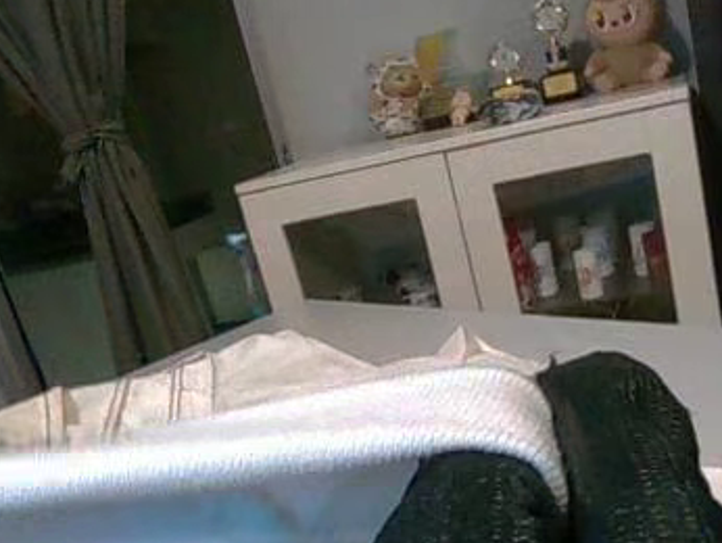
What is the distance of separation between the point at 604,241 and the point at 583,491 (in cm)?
135.1

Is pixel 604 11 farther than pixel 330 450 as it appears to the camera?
Yes

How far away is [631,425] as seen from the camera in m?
0.08

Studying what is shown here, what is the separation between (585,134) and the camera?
1.26m

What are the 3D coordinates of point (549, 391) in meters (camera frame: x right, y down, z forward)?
(0.020, 0.013, 0.088)

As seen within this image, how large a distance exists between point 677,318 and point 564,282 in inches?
7.79

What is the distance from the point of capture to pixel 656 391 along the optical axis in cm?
8.5

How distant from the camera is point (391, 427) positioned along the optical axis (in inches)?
3.17

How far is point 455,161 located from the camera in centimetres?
133.9

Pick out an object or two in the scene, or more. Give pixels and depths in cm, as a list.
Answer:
- cabinet [508,237]: 135.6 cm

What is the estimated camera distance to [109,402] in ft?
2.35

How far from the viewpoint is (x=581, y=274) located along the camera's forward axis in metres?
1.36

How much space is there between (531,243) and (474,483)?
1.36 meters

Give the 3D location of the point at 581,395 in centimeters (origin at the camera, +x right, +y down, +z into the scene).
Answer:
(2.3, 1.3, 8.4)

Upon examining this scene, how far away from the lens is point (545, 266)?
1.40m

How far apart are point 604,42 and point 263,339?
878mm

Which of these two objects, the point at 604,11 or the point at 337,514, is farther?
the point at 604,11
